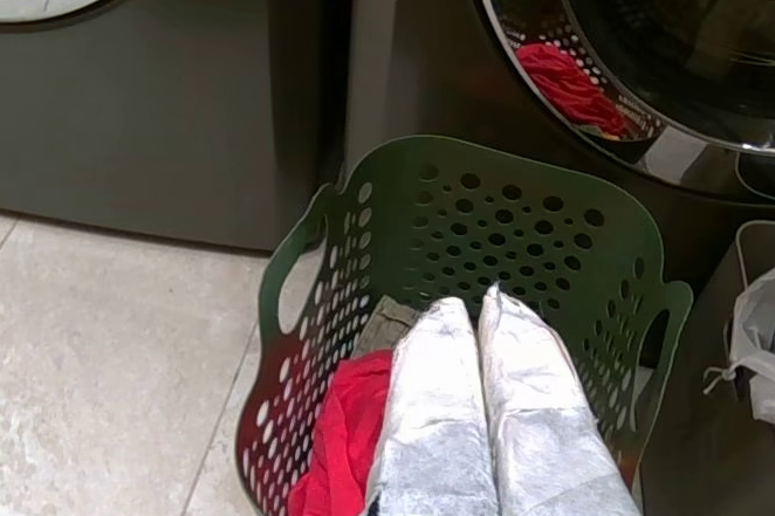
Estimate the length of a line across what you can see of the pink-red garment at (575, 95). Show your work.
Real size ≈ 10.9 cm
Edges: (530, 44), (612, 137)
Size in pixels = √((612 − 530)² + (137 − 44)²) = 124 px
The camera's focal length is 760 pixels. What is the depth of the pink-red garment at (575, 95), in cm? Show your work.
Depth = focal length × real size ÷ size in pixels = 760 × 10.9 ÷ 124 = 66.8 cm
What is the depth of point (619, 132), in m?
0.651
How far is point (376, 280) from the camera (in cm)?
76.2
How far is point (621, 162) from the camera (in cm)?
67.2
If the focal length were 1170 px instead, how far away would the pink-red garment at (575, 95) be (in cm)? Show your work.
Depth = focal length × real size ÷ size in pixels = 1170 × 10.9 ÷ 124 = 102.8 cm
